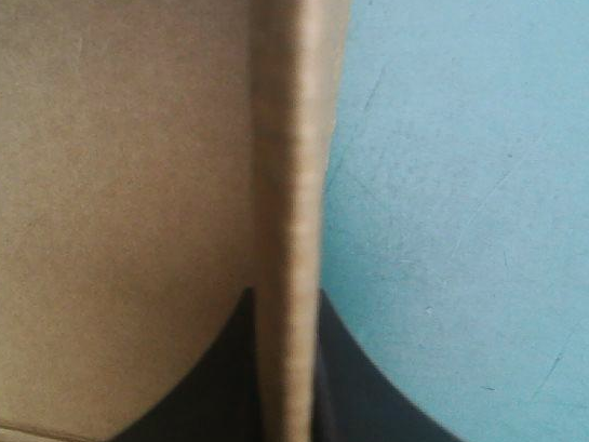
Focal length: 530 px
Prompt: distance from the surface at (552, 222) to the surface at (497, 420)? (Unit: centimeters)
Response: Roughly 10.7 centimeters.

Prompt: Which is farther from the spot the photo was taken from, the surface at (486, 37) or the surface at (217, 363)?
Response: The surface at (486, 37).

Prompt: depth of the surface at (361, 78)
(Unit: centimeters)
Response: Roughly 29.0 centimeters.

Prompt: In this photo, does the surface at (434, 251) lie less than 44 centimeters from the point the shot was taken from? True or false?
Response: True.

